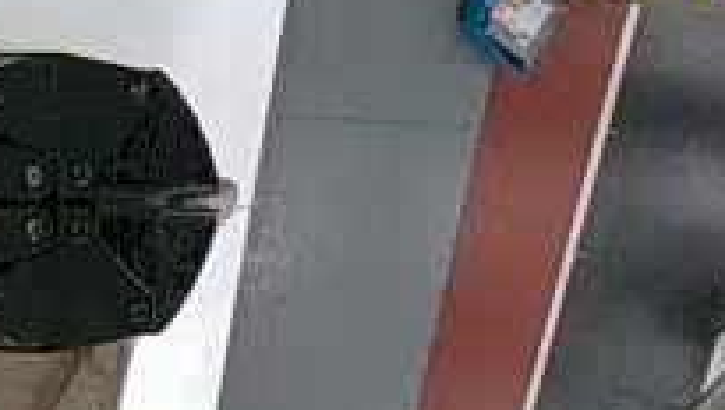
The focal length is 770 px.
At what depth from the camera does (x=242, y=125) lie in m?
0.392

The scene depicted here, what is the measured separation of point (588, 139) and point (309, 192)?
1.481 meters

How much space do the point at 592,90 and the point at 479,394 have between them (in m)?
1.178

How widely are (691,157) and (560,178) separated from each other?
1618 millimetres

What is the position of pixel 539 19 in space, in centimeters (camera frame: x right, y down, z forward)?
(45.3, -47.3, 190.6)

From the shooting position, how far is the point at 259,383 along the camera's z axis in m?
1.765

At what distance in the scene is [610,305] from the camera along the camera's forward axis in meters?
3.602

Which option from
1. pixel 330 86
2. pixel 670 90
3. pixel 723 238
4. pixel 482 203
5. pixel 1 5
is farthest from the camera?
pixel 723 238

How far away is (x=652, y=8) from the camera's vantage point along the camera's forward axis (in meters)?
2.927

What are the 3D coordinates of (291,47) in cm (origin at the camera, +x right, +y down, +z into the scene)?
(-13.3, -31.1, 154.4)

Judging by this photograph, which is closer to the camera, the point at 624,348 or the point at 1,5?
the point at 1,5

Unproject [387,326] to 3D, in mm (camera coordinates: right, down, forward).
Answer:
(75, 333, 2109)

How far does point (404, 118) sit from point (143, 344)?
1.530 meters

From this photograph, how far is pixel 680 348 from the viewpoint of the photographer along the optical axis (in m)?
5.035

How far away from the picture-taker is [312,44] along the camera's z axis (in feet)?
5.188

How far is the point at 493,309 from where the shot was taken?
2.604 m

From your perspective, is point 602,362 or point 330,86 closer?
point 330,86

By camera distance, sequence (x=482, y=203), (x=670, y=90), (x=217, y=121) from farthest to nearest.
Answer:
1. (x=670, y=90)
2. (x=482, y=203)
3. (x=217, y=121)

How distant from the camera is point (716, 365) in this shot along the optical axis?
6370mm

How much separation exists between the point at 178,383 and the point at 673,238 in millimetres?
4179

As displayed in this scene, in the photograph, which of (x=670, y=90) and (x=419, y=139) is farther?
(x=670, y=90)

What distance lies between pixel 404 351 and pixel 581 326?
147.0 centimetres

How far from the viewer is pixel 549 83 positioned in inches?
95.63
